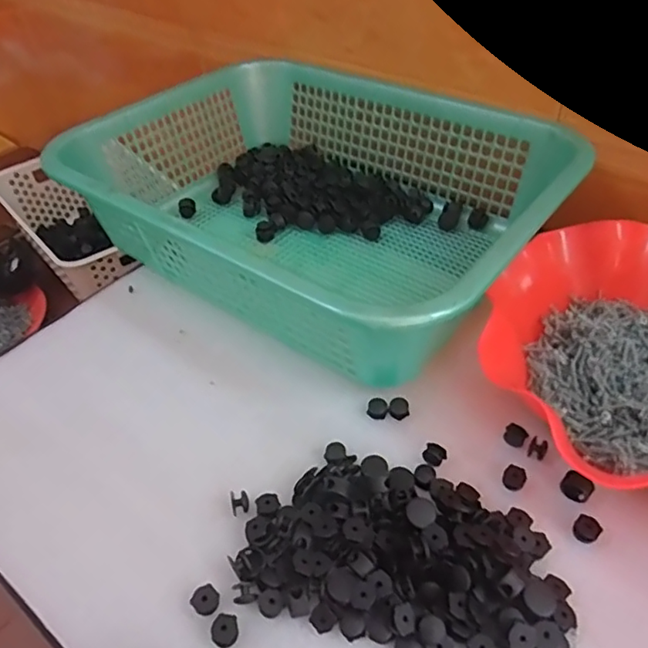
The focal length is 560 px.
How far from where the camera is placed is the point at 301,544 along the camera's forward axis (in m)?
0.31

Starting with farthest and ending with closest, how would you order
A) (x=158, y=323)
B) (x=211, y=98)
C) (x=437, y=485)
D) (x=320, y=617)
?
(x=211, y=98) > (x=158, y=323) > (x=437, y=485) > (x=320, y=617)

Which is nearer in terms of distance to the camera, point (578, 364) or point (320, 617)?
point (320, 617)

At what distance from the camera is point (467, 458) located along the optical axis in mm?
354

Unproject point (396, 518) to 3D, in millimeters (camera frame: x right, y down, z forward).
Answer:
(41, 111, 321)

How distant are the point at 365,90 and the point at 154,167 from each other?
8.83 inches

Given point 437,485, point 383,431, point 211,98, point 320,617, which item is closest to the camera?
point 320,617

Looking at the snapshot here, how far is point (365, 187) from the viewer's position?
54.2 centimetres

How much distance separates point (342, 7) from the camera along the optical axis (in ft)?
1.82

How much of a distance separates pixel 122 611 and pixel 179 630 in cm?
3.6

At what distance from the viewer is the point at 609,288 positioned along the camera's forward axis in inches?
16.63

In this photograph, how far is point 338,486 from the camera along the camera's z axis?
0.32m

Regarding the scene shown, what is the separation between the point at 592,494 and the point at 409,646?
0.14m

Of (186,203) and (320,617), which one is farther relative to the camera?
(186,203)

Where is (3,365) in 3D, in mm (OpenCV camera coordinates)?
(-245, 32, 430)

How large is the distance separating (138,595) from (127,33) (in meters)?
1.54

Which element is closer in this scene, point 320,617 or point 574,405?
point 320,617

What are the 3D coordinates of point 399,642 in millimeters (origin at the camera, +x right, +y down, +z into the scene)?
(38, 157, 279)

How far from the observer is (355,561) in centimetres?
29.9

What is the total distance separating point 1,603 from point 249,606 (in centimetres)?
98.1

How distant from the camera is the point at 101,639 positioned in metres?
0.29

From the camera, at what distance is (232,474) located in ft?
1.18

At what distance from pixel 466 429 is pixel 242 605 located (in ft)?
0.57
